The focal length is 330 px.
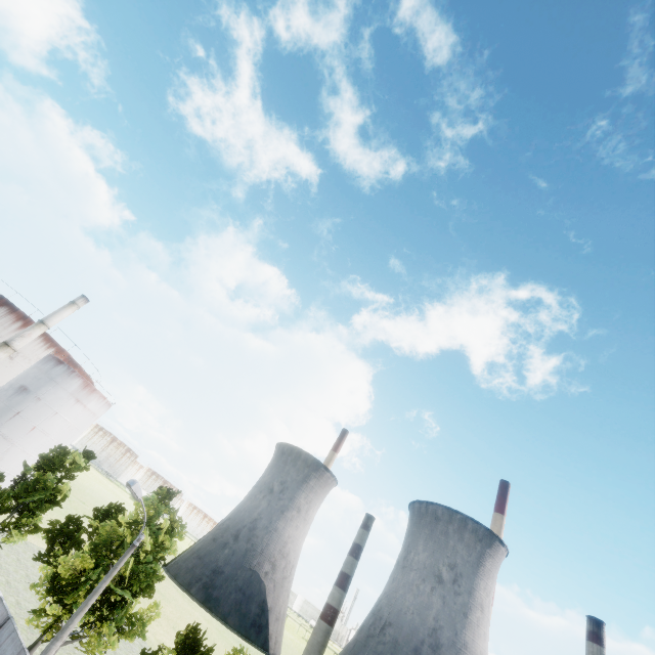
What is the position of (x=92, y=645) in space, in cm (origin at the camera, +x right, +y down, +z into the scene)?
(-1136, 1537, 1584)

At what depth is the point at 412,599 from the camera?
227 feet

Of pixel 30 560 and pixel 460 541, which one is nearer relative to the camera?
pixel 30 560

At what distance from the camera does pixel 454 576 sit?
70875 millimetres

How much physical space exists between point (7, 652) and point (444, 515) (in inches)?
3305

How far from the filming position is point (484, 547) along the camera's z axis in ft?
246

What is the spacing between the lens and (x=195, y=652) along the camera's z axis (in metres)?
14.5

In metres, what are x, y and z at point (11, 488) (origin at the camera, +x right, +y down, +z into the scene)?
(-23.35, 11.92, 24.22)

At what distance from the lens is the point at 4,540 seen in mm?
22516

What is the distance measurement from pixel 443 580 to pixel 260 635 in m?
44.4

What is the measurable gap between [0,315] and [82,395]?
40.8 meters

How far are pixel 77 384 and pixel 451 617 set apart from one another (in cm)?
8233

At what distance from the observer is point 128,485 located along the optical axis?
13.6 m

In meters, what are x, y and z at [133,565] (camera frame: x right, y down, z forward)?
(-9.96, 12.22, 16.81)

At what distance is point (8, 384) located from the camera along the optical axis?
48969mm

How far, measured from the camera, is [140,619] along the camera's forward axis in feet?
55.3

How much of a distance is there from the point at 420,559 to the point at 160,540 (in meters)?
77.0

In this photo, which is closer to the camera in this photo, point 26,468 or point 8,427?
point 26,468

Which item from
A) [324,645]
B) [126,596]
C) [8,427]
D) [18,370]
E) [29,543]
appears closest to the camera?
[126,596]

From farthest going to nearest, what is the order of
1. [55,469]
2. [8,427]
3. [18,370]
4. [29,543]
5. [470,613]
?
[18,370]
[470,613]
[8,427]
[29,543]
[55,469]

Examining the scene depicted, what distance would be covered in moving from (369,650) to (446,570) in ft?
71.4

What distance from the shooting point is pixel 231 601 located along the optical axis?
251 feet
